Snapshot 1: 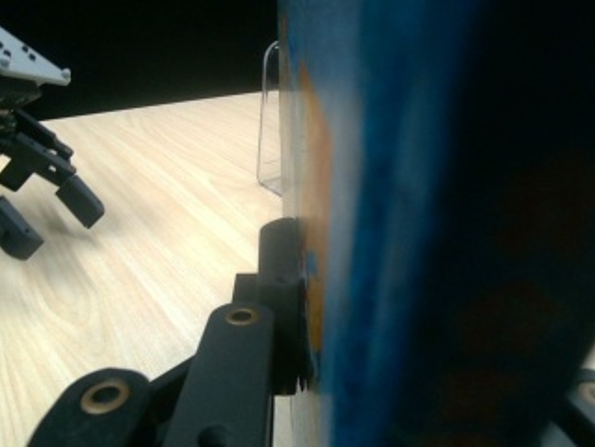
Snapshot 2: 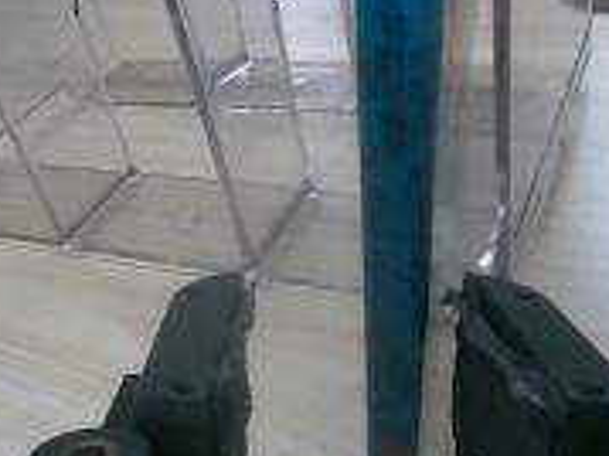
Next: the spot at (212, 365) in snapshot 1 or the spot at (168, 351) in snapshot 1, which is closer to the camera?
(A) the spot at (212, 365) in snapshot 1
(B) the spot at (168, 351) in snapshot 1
A
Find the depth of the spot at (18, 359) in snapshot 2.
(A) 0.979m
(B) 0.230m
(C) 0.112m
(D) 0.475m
B
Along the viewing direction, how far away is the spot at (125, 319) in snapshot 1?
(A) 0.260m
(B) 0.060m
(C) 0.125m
A
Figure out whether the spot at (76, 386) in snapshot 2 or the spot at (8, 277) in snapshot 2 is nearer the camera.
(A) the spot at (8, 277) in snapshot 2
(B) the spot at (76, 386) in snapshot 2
B
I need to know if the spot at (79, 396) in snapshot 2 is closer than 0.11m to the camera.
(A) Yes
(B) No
B
